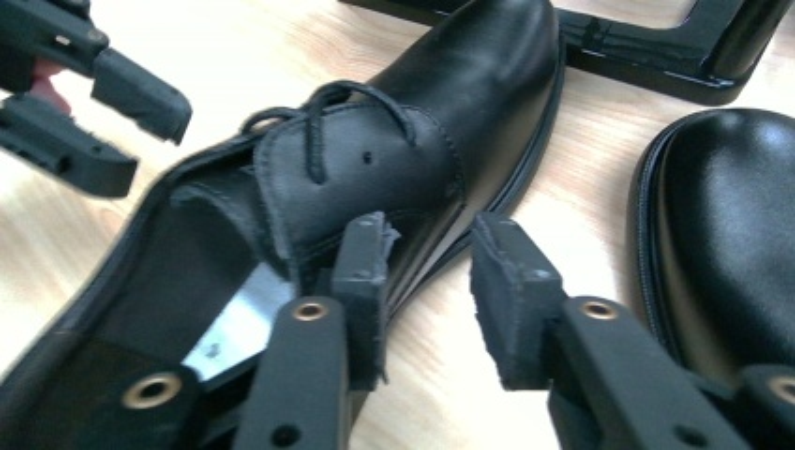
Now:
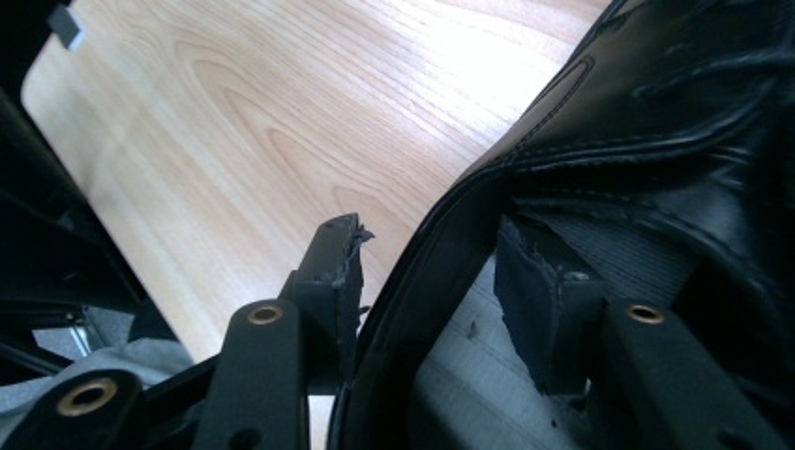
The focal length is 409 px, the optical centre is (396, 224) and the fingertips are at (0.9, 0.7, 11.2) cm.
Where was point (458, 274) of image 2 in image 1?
[199, 304]
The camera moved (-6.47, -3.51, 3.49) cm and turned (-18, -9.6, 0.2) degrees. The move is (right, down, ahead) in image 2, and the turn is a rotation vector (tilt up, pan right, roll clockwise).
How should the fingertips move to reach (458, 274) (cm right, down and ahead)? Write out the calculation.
In image 1: (199, 304)
Lens distortion: small
With the camera's turn undone = (199, 304) rotated by (18, 9.6, -0.2) degrees = (280, 174)
Disparity in x = 280 − 458 = -178 px
Pixels from centre = 280 − 396 = -116 px
Depth = (focal length × move right − pixels from centre × move ahead) / disparity = (409 × (-6.47) − (-116) × 3.49) / (-178) = (-2646.23 − (-404.84)) / (-178) = -2241.39 / (-178) = 12.6 cm
Right of the camera = (x − centre x) × depth / focal length = (458 − 396) × 12.6 / 409 = 1.9 cm
Down from the camera = (y − centre y) × depth / focal length = (274 − 224) × 12.6 / 409 = 1.5 cm
Offset = (right, down, depth) − fingertips = (1.9, 1.5, 12.6) − (0.9, 0.7, 11.2) = (1.0, 0.8, 1.4) cm
If I closed now, would that point be between the fingertips? maybe
